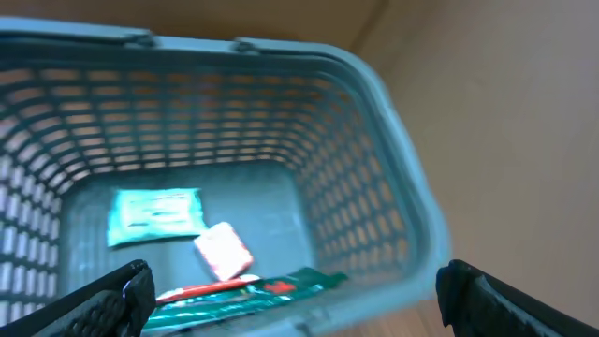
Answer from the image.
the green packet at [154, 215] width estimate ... 7 centimetres.
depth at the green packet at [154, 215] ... 43 centimetres.
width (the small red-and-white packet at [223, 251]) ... 6 centimetres.
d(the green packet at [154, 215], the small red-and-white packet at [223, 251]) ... 11 centimetres.
